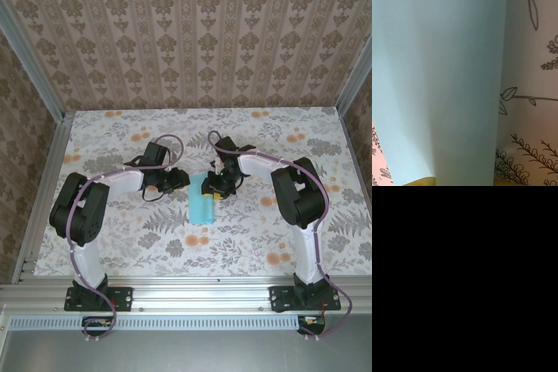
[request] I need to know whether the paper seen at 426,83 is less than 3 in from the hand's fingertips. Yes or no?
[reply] yes
